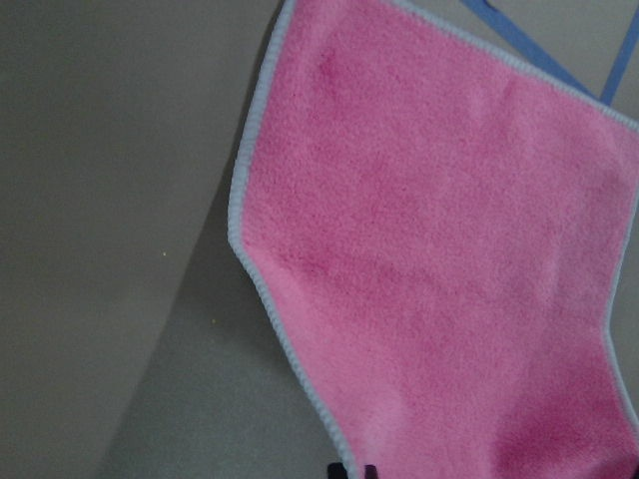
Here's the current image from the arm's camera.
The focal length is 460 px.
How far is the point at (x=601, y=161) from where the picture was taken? 27.7 cm.
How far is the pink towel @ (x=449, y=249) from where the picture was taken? 24.0 cm.
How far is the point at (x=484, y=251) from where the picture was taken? 25.0 cm.
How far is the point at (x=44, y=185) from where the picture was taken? 17.5 cm.
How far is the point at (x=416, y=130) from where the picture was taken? 22.6 cm.
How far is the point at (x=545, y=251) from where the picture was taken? 26.9 cm.
